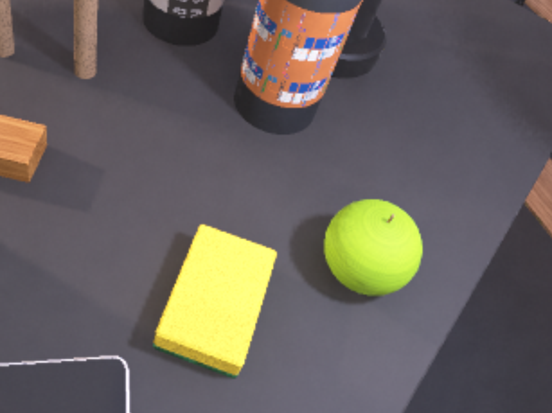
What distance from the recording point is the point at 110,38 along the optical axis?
0.67 metres

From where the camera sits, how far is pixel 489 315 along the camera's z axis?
4.388 feet

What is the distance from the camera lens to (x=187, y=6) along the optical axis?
646 mm

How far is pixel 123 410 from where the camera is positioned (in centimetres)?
45.1

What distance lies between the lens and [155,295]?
1.686ft

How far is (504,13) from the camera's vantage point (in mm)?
874

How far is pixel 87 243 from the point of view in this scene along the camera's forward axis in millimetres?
525

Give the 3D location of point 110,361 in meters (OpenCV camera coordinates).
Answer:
(-0.121, 0.111, 0.467)

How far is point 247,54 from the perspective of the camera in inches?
23.79

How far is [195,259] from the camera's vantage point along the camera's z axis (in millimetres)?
510
